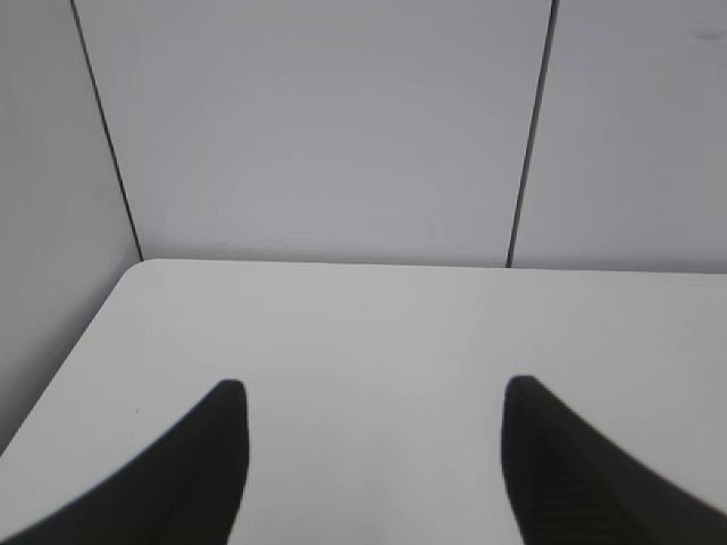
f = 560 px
I need to know which of pixel 342,430 and the wall seen at 342,126 is farther from the camera.
Answer:
The wall seen at 342,126
Please tell me the depth of pixel 579,234 as seen from the camera.
Answer:
61.6 centimetres
From this vantage point, how far off is pixel 669,245?
Answer:
61.4 centimetres
What's the distance to pixel 47,311 from the camera position?
Answer:
52.0 centimetres
Looking at this photo, what's the depth of pixel 306,165?
Answer:
56.0 centimetres
